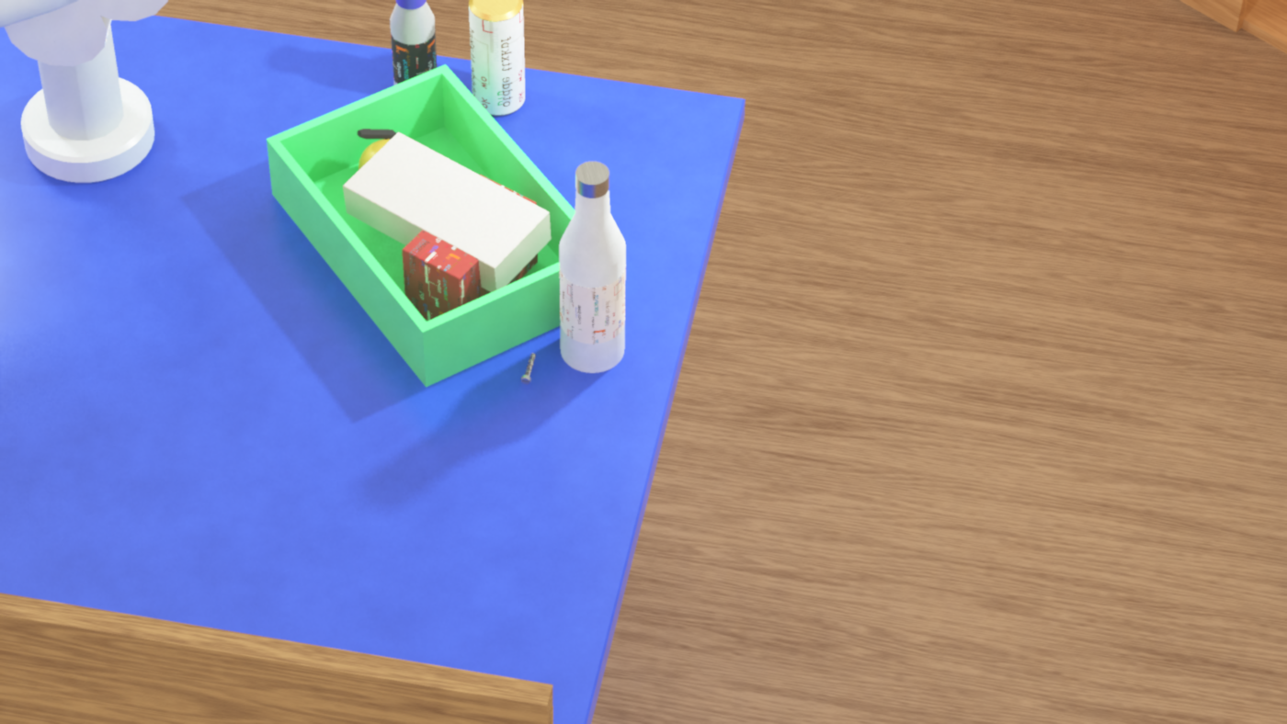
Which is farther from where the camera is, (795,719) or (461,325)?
(795,719)

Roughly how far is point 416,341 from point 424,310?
0.264 ft

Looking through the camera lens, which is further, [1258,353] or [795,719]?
[1258,353]

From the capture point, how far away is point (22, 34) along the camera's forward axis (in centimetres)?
290.1

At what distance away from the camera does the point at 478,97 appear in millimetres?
3093

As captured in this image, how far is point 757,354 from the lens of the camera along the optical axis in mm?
3781

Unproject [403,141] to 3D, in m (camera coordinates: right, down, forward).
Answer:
(-0.230, -0.211, 2.946)

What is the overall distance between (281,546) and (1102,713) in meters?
1.11

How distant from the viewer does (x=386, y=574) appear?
2.71 meters

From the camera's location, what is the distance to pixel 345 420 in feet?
9.28

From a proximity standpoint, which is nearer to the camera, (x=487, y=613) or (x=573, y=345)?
(x=487, y=613)

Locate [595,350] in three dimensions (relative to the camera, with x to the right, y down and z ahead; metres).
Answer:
(-0.045, -0.011, 2.849)

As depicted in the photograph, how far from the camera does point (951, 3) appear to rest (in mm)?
4222

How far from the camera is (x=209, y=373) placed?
9.402 feet

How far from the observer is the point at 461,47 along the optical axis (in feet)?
13.62

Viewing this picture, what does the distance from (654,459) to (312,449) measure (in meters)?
0.31

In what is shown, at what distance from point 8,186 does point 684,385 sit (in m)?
1.00

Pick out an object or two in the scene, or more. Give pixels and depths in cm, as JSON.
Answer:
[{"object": "plug", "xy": [376, 133], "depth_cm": 299.0}, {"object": "can", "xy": [497, 54], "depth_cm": 303.8}]
